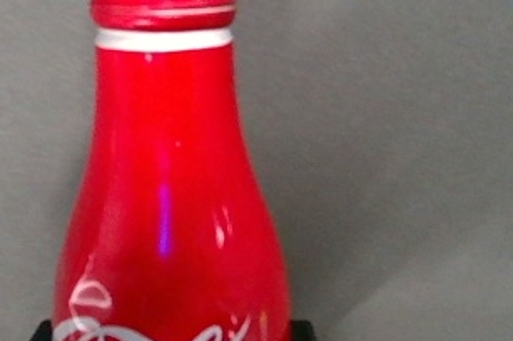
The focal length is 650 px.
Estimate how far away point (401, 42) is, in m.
0.157
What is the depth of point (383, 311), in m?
0.174
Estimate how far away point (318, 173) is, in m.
0.163
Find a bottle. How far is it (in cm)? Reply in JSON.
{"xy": [172, 296], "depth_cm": 11.1}
